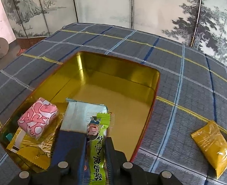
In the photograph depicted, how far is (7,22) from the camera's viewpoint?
69.03 inches

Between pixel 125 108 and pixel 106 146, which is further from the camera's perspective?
pixel 125 108

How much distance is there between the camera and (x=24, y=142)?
12.4cm

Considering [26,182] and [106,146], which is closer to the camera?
[26,182]

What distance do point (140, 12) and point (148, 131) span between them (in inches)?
36.55

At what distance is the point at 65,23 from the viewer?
1.104 metres

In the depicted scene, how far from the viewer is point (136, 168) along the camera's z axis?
6.8 cm

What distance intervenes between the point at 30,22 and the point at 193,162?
1.893 metres

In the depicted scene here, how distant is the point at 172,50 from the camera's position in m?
0.385

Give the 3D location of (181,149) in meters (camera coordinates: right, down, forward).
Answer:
(0.110, 0.084, 0.166)

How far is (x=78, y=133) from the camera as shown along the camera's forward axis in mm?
130

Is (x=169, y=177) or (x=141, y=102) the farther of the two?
(x=141, y=102)

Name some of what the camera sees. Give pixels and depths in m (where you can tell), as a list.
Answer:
- green snack packet [97,150]: 0.101 m
- yellow packet [213,147]
- gold tin [118,78]: 0.266 m
- blue-and-white packet [76,122]: 0.140 m
- tablecloth [180,62]: 0.335 m

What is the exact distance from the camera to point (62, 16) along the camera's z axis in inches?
41.14

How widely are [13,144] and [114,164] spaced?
0.472 ft

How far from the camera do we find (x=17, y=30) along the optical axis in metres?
1.402

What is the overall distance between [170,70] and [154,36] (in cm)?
22.5

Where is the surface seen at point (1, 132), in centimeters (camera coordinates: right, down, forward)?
(-16.0, 5.3, 12.5)
